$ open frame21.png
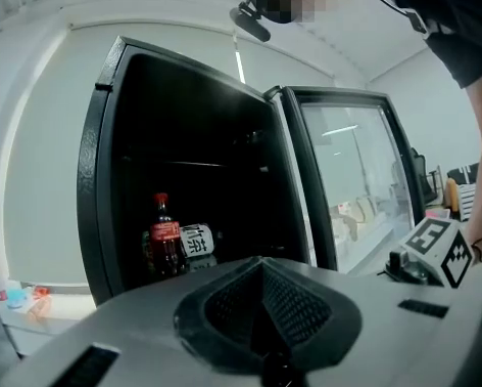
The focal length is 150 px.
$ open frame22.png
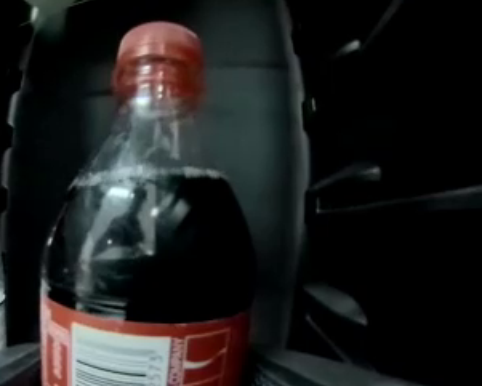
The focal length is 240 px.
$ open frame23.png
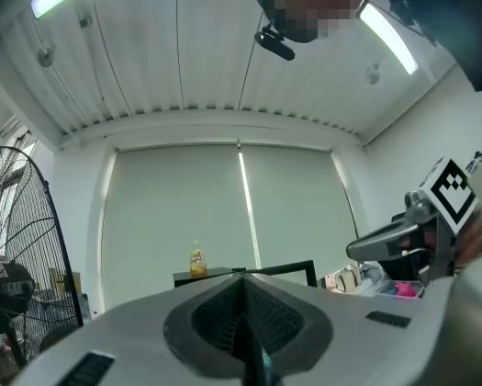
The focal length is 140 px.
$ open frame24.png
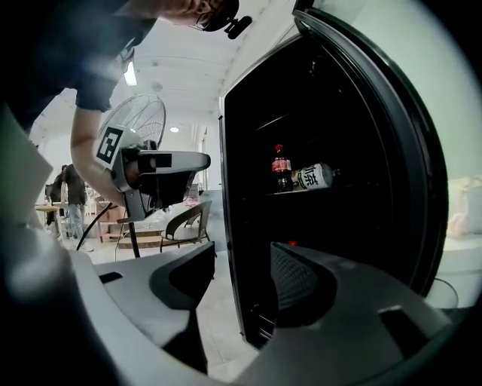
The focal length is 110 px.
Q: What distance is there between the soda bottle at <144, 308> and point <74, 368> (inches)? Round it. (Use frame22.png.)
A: 1 inch
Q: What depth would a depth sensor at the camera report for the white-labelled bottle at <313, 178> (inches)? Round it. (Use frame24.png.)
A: 13 inches
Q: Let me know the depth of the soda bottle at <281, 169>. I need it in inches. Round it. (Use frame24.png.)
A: 13 inches
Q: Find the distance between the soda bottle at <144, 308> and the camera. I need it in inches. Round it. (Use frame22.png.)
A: 2 inches
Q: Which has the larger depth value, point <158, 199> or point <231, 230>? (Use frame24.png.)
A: Point <231, 230>
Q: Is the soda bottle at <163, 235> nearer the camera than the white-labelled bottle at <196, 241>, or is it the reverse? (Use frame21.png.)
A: The soda bottle
